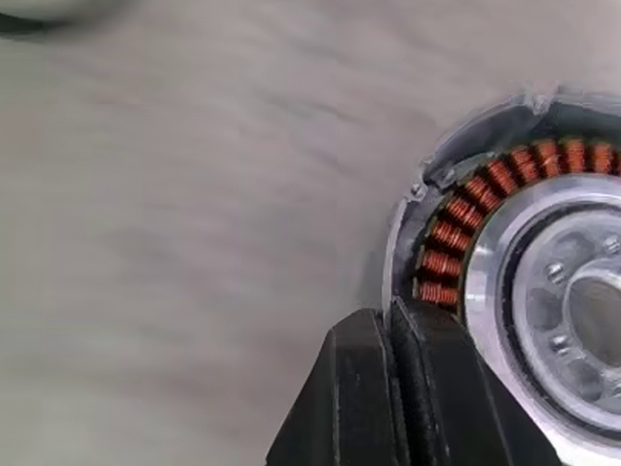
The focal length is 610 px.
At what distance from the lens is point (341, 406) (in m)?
0.06

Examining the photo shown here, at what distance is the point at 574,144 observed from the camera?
12.9 centimetres

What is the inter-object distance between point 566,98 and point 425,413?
9.9 centimetres

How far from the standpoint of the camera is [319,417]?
64mm

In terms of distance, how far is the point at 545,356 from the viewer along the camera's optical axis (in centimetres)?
10.8

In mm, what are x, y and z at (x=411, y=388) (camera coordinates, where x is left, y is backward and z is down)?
(-12, -69, 18)

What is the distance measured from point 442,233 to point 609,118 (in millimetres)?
53

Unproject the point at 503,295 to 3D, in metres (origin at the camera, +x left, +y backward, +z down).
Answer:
(-0.037, -0.112, 0.012)

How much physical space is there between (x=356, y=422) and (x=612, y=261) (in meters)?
0.09

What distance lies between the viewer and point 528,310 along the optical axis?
0.11 meters

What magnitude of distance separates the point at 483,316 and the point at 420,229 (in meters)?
0.02

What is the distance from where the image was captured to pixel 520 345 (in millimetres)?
108

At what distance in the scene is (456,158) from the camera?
131 mm

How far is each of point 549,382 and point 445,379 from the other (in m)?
0.05

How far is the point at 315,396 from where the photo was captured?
0.07 metres

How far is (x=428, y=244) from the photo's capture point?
0.12m

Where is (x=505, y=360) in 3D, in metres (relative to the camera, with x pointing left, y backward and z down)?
(-0.035, -0.106, 0.023)
